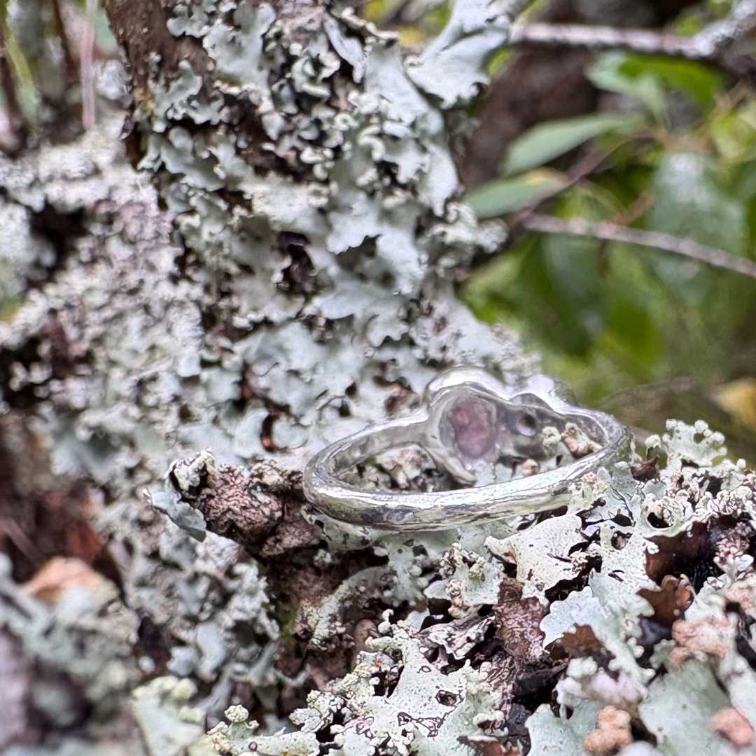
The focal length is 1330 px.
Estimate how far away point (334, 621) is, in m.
0.09
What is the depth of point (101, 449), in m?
0.12
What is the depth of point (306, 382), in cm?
9.8
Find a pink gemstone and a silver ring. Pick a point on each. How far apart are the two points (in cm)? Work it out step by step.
Pink gemstone: at (473, 427), depth ≈ 9.1 cm
Silver ring: at (460, 442), depth ≈ 9.1 cm
Gap in the image plane ≈ 0.1 cm
Depth gap = 9.1 - 9.1 = 0.0 cm
Distance = sqrt(gap in the image plane^2 + depth gap^2) = sqrt(0.1^2 + 0.0^2) = 0.1 cm
